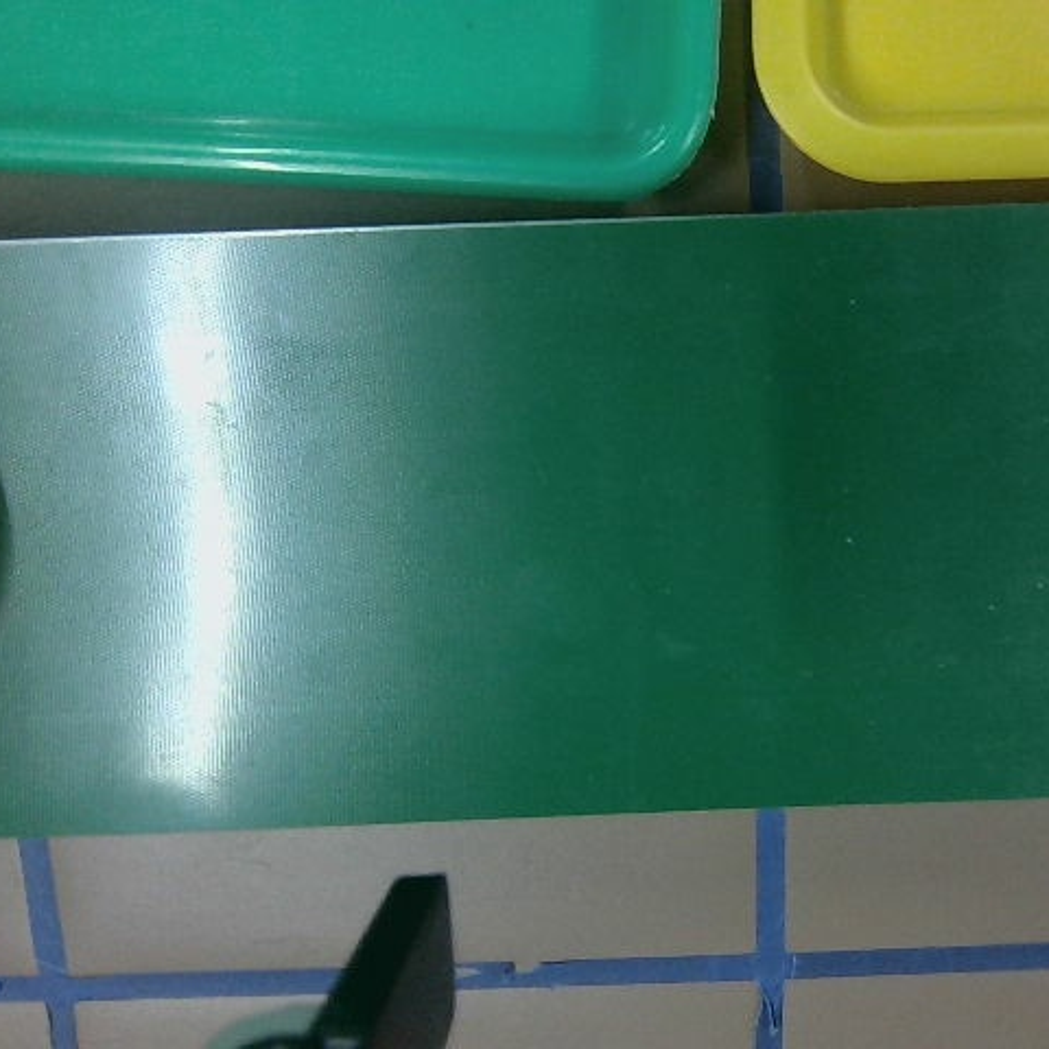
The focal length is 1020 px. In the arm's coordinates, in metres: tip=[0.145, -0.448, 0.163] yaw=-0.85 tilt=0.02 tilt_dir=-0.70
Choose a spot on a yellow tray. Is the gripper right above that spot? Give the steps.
Yellow tray: pixel (888, 88)
Spot straight below the gripper: (718, 707)
Offset right in the image: about 0.056 m
Offset up in the image: about 0.169 m
Image right, in the arm's axes = (cos(yaw), sin(yaw)) = (cos(-0.85), sin(-0.85)) = (0.660, -0.751)
Image up, in the arm's axes = (-sin(yaw), cos(yaw)) = (0.751, 0.660)
Move = offset right * image right + offset up * image up = 0.056 * (0.660, -0.751) + 0.169 * (0.751, 0.660) = (0.164, 0.069) m
Target = tip + move = (0.145, -0.448) + (0.164, 0.069) = (0.309, -0.379) m
Length of the move = sqrt(0.164^2 + 0.069^2) = 0.178 m
Lined up (within 0.02 m)? 0.178 >= 0.02, so no
